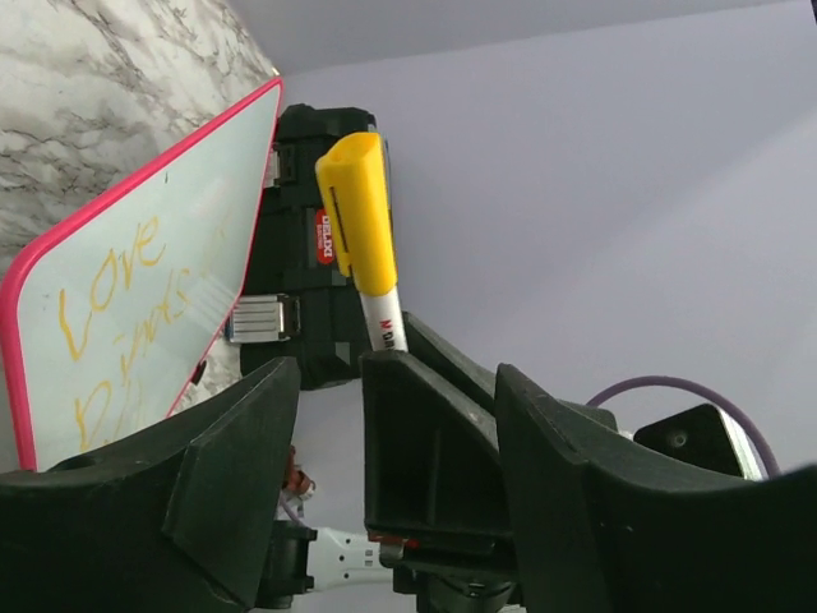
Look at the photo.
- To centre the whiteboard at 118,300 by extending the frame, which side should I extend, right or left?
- Left.
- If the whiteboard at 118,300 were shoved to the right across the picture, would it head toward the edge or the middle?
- The middle.
